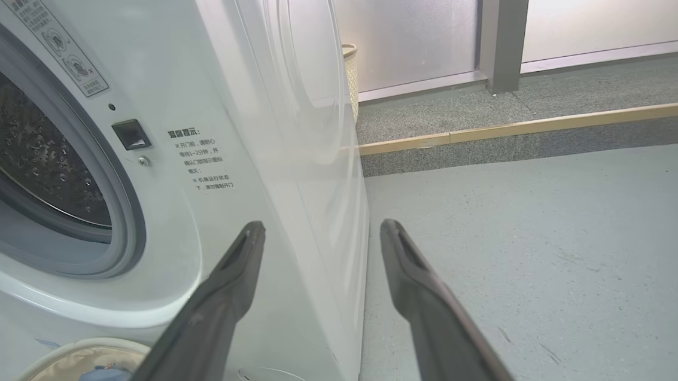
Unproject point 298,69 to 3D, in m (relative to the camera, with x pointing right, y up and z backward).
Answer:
(-0.041, 0.122, -0.292)

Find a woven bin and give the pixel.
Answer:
(350, 74)

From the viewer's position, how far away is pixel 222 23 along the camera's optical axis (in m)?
0.16

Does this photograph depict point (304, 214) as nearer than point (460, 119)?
Yes

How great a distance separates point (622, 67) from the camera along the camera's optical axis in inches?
38.86

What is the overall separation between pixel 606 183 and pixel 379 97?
71.7 cm

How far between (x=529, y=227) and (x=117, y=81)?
79.5cm

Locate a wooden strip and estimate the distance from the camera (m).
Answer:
[528,127], 0.845 m

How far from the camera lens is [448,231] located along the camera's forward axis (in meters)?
0.73

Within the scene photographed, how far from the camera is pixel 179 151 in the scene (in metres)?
0.19

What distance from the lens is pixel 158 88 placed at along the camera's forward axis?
0.17 metres

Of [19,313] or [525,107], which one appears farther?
[525,107]

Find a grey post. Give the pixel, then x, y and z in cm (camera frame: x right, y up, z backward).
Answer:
[502, 32], at (50.3, 48.5, -90.9)

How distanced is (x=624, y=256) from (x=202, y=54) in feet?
2.62

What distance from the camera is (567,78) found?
39.59 inches

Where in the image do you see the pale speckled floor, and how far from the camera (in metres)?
(538, 241), 0.659 metres

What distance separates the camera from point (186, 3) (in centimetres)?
14.3

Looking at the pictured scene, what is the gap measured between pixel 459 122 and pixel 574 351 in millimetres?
637

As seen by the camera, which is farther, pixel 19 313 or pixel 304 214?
pixel 19 313

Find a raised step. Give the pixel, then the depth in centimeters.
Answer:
[599, 87], 90.9 centimeters

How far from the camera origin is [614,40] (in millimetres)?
983

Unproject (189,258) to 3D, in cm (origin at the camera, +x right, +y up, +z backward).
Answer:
(-15.3, -7.0, -29.4)
